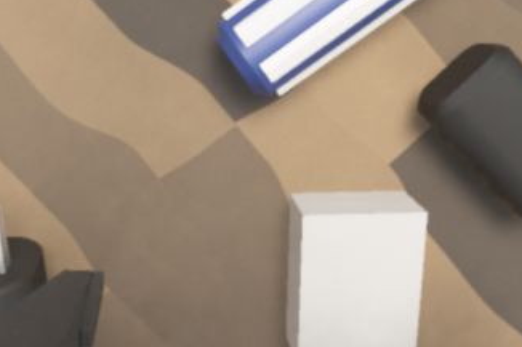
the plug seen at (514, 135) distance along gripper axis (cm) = 3.7
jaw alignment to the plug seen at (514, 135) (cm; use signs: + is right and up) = [+5.6, +2.3]
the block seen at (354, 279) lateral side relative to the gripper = right
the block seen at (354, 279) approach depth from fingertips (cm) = 3.9
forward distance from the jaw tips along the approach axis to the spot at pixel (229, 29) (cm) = 3.8
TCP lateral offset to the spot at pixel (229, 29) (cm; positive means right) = -1.8
